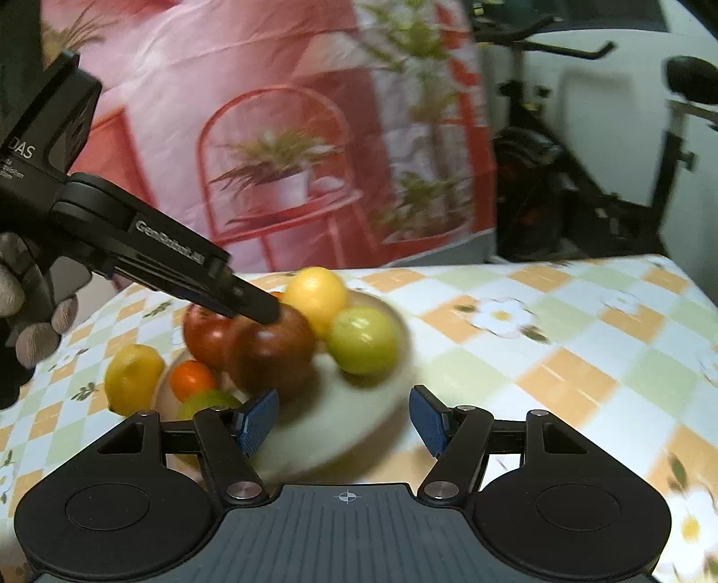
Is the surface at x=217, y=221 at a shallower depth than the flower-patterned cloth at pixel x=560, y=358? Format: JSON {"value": false}
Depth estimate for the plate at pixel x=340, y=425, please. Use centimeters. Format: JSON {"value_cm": 19.6}
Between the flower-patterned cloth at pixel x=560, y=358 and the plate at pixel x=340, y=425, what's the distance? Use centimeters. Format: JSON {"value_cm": 15.7}
